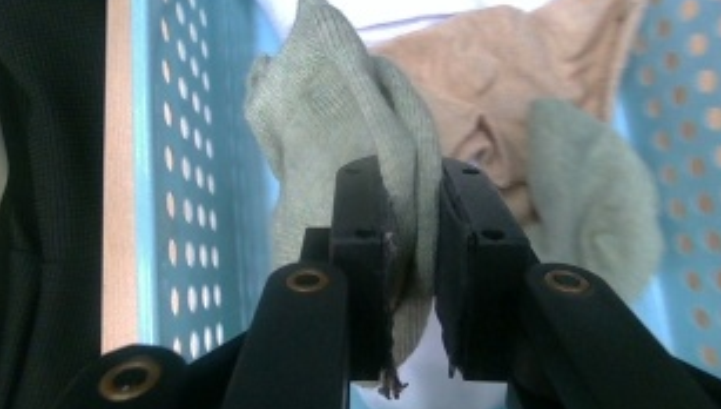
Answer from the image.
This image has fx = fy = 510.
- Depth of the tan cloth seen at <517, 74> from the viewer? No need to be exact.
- 23 centimeters
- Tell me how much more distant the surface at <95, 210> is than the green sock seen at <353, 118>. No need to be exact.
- 14 centimeters
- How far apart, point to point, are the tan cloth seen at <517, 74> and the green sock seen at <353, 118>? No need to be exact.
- 15 centimeters
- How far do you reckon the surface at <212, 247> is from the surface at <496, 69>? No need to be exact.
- 15 centimeters
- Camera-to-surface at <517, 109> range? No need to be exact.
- 23 centimeters
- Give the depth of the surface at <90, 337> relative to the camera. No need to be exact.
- 25 centimeters
